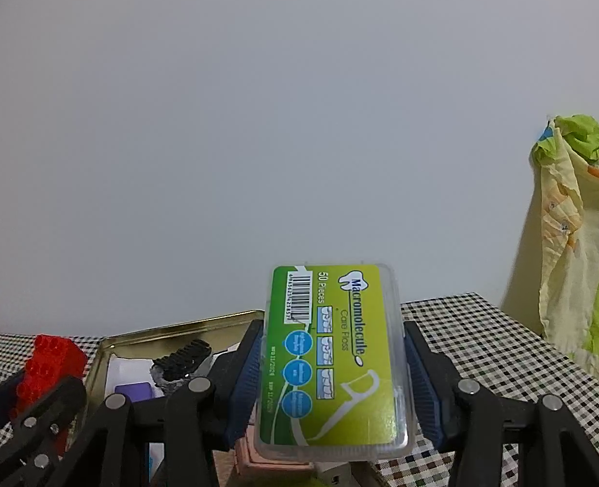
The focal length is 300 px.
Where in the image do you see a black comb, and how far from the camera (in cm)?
[183,355], 25.1 cm

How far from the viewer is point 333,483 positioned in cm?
14.1

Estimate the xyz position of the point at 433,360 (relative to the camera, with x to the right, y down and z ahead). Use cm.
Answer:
(4.3, 3.8, 8.5)

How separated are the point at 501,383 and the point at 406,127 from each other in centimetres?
32.0

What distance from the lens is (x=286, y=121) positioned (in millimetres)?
323

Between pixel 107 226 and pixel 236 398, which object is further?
pixel 107 226

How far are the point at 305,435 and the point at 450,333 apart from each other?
1.049ft

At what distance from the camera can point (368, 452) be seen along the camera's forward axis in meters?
0.074

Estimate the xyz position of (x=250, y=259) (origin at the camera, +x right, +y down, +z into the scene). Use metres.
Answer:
(-0.061, 0.019, 0.367)

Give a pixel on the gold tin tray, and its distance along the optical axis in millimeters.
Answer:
(173,328), 298 millimeters

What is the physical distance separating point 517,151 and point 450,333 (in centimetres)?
30.9

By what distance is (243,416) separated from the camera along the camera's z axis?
3.08 inches

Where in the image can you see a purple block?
(135, 392)

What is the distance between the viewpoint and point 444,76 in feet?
1.054

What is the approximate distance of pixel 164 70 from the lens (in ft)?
0.929

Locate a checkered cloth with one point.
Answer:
[523,377]

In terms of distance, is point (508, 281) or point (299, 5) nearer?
point (299, 5)

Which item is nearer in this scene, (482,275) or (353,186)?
(353,186)

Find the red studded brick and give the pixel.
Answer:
(50, 365)

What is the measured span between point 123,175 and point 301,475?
1.161 ft

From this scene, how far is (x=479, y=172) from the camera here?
37.0cm

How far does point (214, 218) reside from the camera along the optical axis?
0.346 metres

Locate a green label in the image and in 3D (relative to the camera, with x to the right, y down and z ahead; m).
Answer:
[333, 353], at (0.011, 0.038, 0.098)
